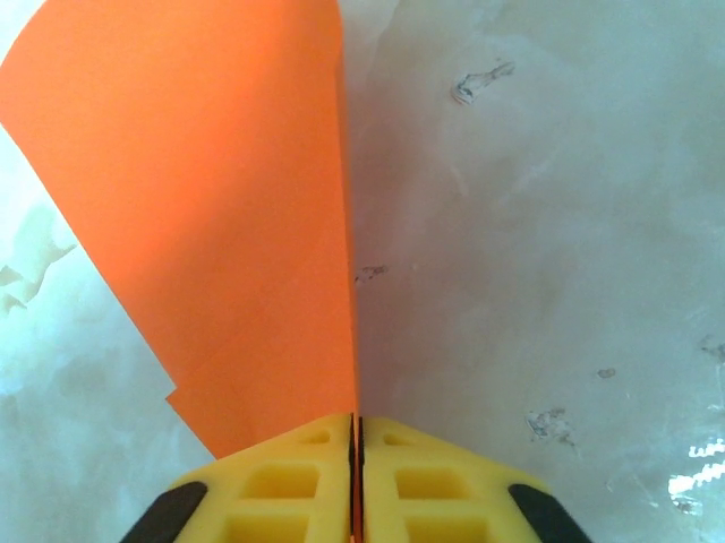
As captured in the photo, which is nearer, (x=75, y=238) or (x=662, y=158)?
(x=662, y=158)

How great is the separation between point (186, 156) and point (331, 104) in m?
0.043

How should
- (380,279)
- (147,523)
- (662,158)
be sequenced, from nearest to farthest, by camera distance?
(147,523)
(662,158)
(380,279)

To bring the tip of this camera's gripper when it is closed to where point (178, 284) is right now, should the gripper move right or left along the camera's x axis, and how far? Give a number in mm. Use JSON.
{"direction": "left", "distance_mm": 51}

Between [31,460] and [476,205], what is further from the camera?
[31,460]

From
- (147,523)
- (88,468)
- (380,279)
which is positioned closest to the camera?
(147,523)

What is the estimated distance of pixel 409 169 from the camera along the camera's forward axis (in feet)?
0.357

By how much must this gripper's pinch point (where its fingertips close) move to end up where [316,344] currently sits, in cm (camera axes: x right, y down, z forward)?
(-1.0, -1.7, 1.7)

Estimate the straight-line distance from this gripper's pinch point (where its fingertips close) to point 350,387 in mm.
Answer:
17

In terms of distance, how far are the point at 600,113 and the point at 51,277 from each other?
0.577ft

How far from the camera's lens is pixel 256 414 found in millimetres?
117

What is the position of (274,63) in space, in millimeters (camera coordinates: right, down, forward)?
(-20, -54, 113)

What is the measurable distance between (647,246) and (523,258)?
24 millimetres

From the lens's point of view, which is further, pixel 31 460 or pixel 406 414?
pixel 31 460

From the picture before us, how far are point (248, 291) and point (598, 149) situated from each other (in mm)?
89

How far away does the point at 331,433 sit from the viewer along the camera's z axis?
8.1 cm

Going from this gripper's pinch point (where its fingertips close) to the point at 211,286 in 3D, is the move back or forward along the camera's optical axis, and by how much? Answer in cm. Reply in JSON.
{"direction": "forward", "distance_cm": 2.9}

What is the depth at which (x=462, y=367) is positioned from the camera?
0.103m

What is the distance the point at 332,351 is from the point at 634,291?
0.222ft

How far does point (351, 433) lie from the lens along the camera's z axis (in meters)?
0.081

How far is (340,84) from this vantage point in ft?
0.373

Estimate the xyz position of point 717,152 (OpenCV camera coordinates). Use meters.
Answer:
(0.071, -0.024, 0.086)

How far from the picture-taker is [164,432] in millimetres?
136

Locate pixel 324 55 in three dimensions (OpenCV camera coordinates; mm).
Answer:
(-8, -56, 114)

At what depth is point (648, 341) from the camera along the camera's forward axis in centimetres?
8.9

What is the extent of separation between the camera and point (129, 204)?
0.435ft

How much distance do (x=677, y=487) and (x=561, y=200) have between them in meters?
0.062
